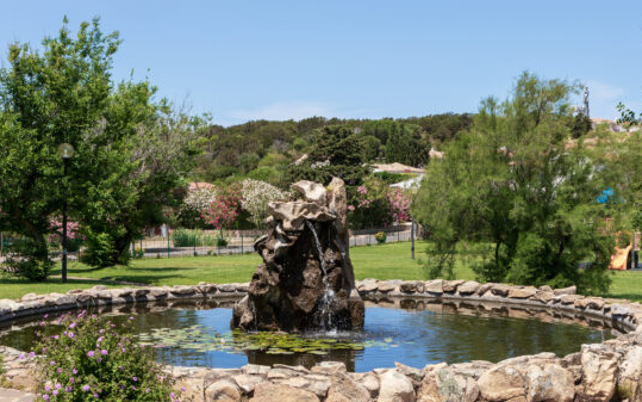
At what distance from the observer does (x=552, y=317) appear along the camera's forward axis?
16279 millimetres

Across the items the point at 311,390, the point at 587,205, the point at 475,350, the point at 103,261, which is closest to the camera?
the point at 311,390

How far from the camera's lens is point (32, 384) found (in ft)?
29.2

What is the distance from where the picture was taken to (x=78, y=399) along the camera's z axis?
592cm

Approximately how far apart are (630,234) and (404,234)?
4596 cm

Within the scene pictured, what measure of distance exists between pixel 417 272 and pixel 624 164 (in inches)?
415

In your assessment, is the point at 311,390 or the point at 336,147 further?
the point at 336,147

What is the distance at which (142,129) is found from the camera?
37020mm

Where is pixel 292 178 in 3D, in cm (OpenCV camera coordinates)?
(-269, -213, 6780)

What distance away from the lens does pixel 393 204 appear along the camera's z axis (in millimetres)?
67103

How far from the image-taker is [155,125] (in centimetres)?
3728

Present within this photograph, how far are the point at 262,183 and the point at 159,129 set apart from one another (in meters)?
24.5

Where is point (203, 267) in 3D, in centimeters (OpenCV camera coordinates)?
(-544, 310, 3298)

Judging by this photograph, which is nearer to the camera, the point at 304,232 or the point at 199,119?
the point at 304,232

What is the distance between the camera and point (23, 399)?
335 inches

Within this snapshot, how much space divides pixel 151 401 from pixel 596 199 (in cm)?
1656

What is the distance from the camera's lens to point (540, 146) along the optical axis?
1990cm

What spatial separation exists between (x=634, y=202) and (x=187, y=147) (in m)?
22.0

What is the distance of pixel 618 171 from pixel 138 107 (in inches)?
748

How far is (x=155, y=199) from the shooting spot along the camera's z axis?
34.7m

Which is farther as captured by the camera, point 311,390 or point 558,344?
point 558,344

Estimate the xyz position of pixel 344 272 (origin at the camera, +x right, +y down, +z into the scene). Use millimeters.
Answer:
(485, 1444, 14225)

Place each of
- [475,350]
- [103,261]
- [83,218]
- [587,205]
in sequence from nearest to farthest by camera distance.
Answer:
[475,350] → [587,205] → [83,218] → [103,261]
